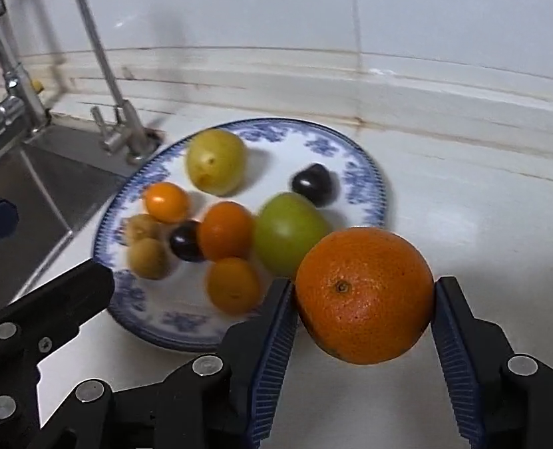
Would you say point (64, 279) is behind point (528, 86), depth-wise, from the camera's view? True or false? false
Would you say point (448, 80) is behind point (256, 225), depth-wise, from the camera's view? True or false? true
Would you say point (406, 440) is behind point (464, 204), depth-wise, from the camera's view? True or false? false
Estimate depth: point (431, 17). Roughly is fine. Don't use digits. twenty-six centimetres
What's the as-the-crow-flies distance from point (64, 279) to point (256, 225)? Roughly is fine. Don't use digits. thirteen centimetres
